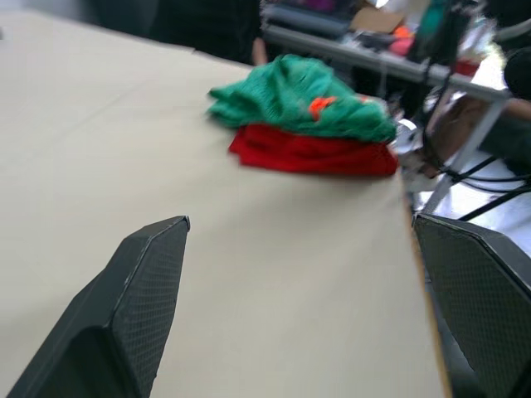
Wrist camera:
> How long do you think the red cloth near (264, 147) is? I need it in cm. Format: JSON
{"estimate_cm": 18.5}
> How far apart are the t-shirt near (233, 36) and the red cloth near (264, 147) in real space, point to point? I need it in cm. Format: JSON
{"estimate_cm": 65.9}
> Determine whether the red cloth near (264, 147) or the t-shirt near (233, 36) is closer to the camera. Format: JSON
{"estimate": "red cloth"}
